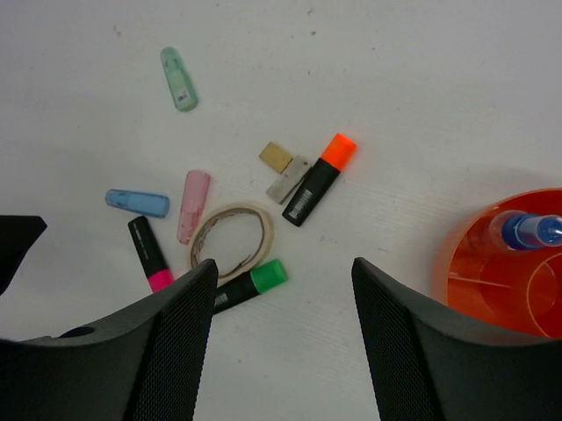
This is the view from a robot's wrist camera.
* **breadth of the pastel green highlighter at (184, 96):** 2.6 cm.
